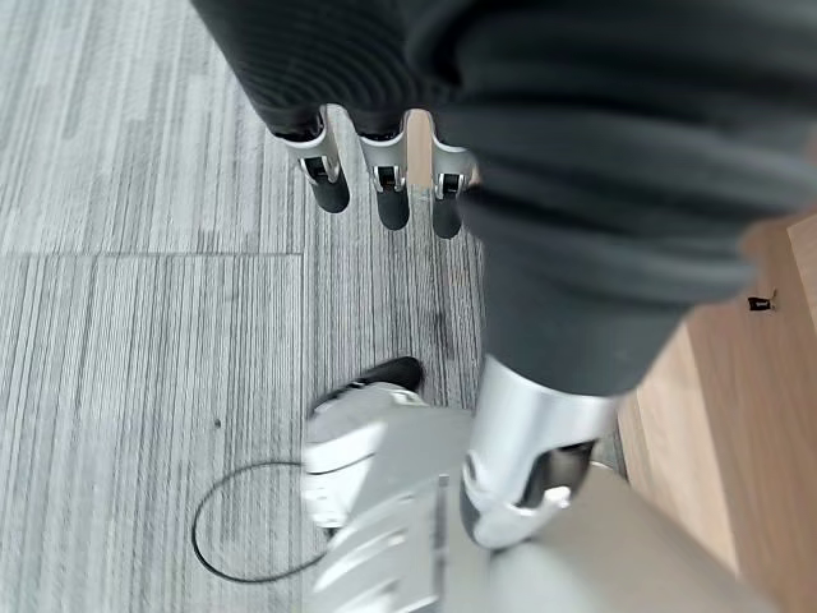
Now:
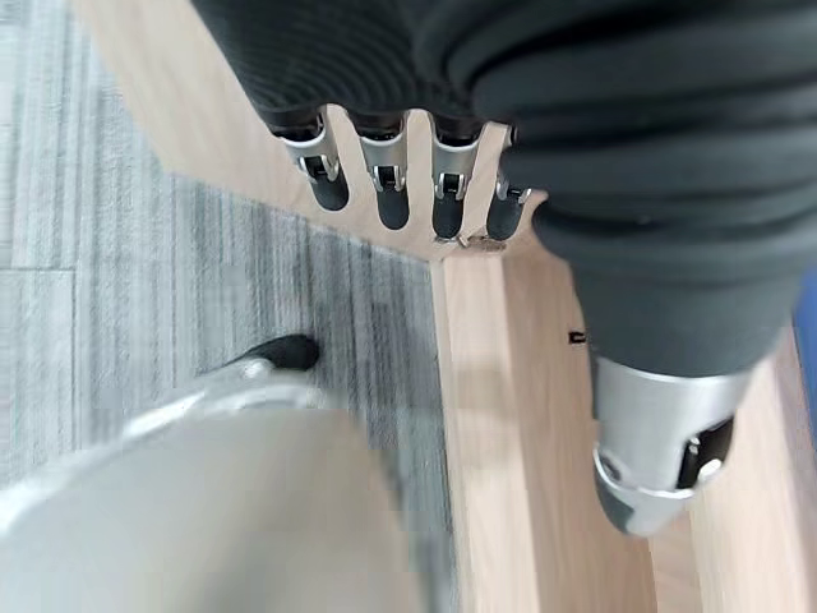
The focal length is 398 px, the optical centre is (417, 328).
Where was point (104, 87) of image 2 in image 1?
hidden
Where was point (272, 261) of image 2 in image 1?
[446, 244]
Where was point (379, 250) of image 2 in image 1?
hidden
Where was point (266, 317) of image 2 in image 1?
[443, 292]
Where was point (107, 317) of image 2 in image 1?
[325, 291]
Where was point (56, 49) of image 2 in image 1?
hidden
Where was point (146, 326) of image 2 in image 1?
[352, 298]
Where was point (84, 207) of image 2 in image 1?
[308, 208]
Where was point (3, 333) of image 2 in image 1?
[253, 303]
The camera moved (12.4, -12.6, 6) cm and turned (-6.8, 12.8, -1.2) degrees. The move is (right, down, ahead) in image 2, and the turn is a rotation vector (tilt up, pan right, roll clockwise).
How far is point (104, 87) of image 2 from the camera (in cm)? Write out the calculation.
In image 1: hidden, so can't triangulate
Depth ≈ 56.9 cm
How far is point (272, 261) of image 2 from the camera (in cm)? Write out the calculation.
In image 1: (446, 244)
Lens distortion: small
With the camera's turn undone = (446, 244) rotated by (6.8, -12.8, 1.2) degrees = (358, 192)
Disparity in x = 358 - 272 = 86 px
Pixels from centre = 358 - 417 = -59 px
Depth = (focal length × move right - pixels from centre × move ahead) / disparity = (398 × 12.4 - (-59) × 6) / 86 = (4935.2 - (-354)) / 86 = 5289.2 / 86 = 61.5 cm
